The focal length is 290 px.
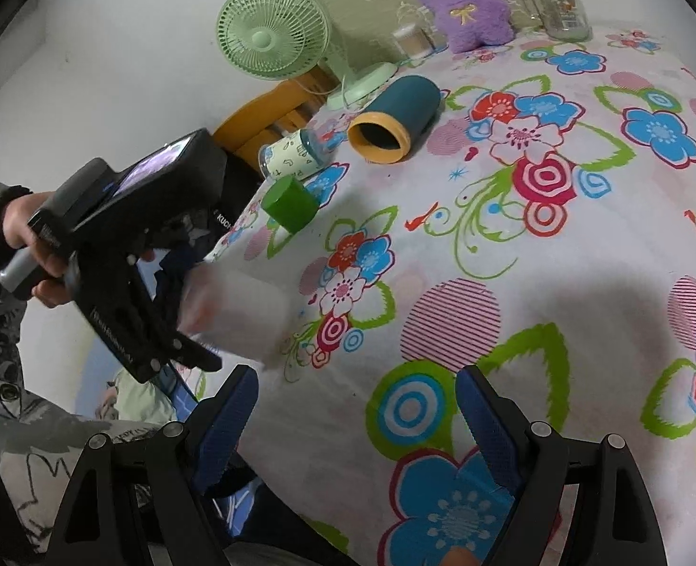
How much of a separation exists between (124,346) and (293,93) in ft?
2.54

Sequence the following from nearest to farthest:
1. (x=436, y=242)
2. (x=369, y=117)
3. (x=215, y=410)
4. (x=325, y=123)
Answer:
(x=215, y=410) → (x=436, y=242) → (x=369, y=117) → (x=325, y=123)

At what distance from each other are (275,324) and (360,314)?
77 millimetres

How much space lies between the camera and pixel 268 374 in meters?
0.23

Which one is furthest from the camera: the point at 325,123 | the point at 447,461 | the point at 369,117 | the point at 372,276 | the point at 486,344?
the point at 325,123

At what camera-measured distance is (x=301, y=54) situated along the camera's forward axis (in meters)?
0.40

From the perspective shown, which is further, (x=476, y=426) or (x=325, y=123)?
(x=325, y=123)

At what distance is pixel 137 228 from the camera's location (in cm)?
10.7

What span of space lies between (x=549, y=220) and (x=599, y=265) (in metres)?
0.04

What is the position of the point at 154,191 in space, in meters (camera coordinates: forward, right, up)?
(0.098, -0.081, 0.038)

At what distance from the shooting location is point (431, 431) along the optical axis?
0.419 ft

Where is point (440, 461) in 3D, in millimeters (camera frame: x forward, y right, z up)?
(116, 44, -85)

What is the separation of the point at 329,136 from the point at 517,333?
427mm

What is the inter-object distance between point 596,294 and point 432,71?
17.27 inches

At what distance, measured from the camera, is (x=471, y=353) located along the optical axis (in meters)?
0.14

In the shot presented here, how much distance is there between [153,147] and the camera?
1129 mm

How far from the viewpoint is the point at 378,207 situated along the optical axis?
0.25m

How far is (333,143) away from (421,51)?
0.991 feet

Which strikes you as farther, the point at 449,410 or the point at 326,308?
the point at 326,308

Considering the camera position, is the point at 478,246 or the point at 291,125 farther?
the point at 291,125

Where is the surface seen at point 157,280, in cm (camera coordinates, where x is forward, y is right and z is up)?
(108.5, -83.5, 1.5)

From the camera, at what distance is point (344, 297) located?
0.712ft

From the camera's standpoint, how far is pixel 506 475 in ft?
0.20
